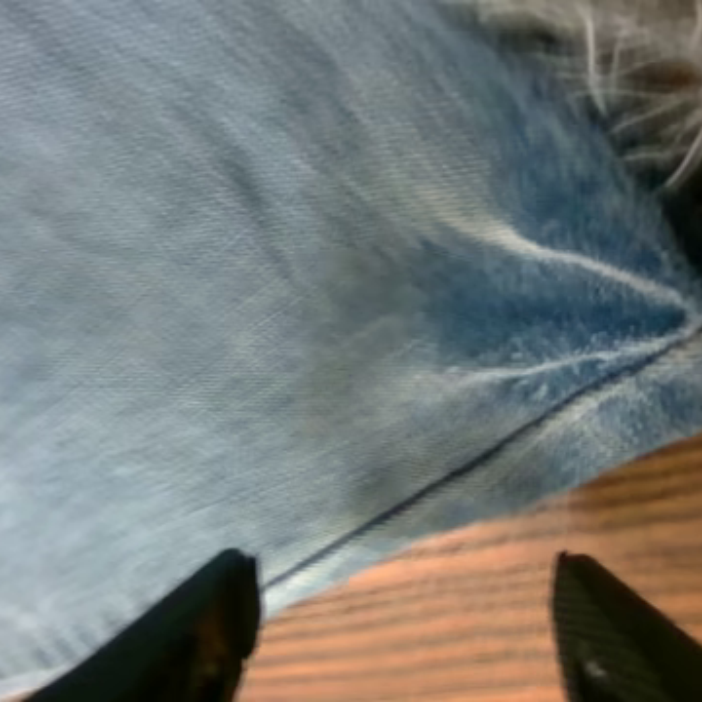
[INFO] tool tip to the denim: 1.9 inches.
